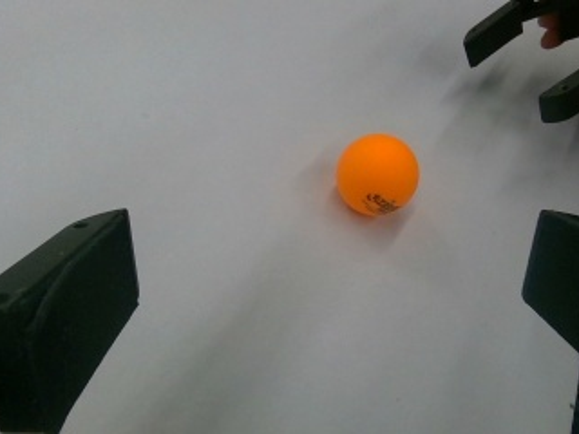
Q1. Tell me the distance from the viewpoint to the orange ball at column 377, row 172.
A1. The orange ball at column 377, row 172 sits about 17.9 centimetres away.

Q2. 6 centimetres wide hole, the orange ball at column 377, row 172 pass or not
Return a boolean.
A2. true

